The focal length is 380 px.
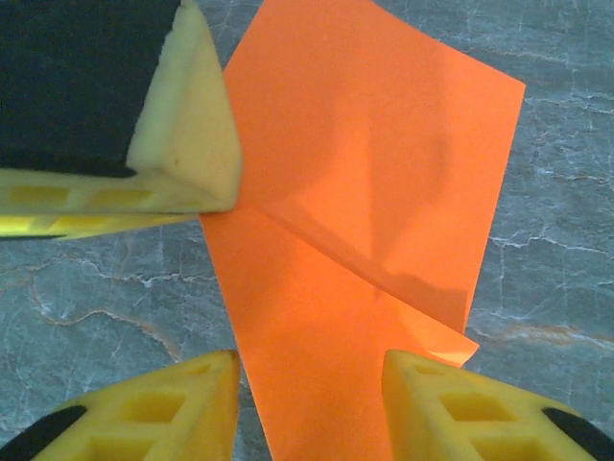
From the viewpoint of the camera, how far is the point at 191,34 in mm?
62

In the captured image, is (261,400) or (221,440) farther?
(261,400)

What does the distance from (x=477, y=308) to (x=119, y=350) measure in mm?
121

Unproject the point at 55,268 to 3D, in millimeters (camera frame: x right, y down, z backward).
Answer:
(-98, 16, -143)

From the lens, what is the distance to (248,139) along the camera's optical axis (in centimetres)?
13.3

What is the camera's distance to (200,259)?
0.449 feet

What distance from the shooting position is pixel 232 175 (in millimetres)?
85

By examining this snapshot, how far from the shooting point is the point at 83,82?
0.05 meters

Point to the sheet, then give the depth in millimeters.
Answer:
(374, 182), 131 millimeters

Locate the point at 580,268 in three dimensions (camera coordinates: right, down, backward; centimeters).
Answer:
(8.8, 1.3, -12.1)

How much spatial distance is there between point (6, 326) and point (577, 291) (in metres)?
0.20

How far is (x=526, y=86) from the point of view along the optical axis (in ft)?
0.48

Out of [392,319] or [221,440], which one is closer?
[221,440]

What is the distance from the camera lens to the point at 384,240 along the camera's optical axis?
12.4 centimetres

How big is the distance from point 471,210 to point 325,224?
51 mm

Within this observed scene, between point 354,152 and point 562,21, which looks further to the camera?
point 562,21

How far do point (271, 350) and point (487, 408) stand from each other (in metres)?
0.06

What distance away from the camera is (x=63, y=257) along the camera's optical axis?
0.14 metres
